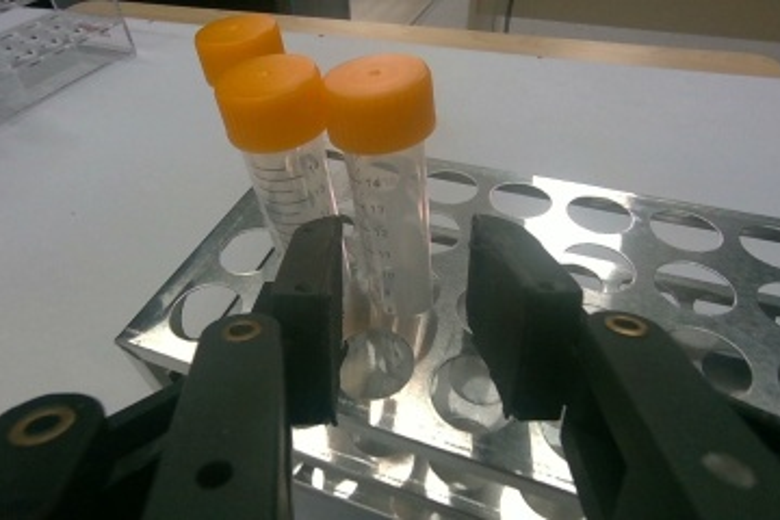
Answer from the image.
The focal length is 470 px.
Would the gripper, opening to 4cm, be too small for the orange screw cap at x=271, y=89? Reply YES or NO. -> NO
Move the orange screw cap at x=271, y=89, not the camera: which way, horizontally, gets it centred in the image? -> right
